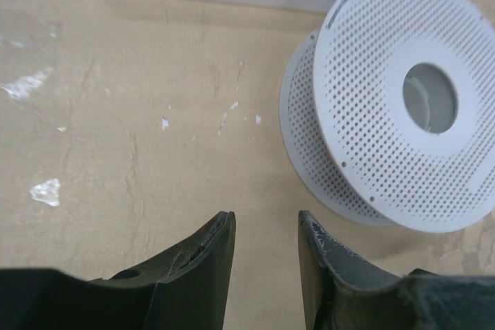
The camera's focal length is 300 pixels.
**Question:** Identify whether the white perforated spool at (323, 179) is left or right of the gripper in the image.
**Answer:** right

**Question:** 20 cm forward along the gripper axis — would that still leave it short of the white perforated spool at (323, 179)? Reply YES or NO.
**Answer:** NO

